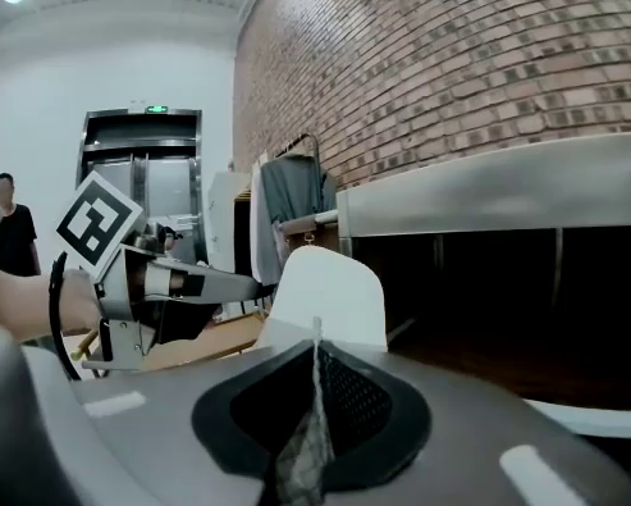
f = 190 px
The depth of pixel (449, 195) is 18.5 cm.
The depth of pixel (373, 179) is 84.9 cm.
The depth of pixel (206, 124) is 262.4 cm.
The depth of pixel (352, 95) is 84.7 cm.
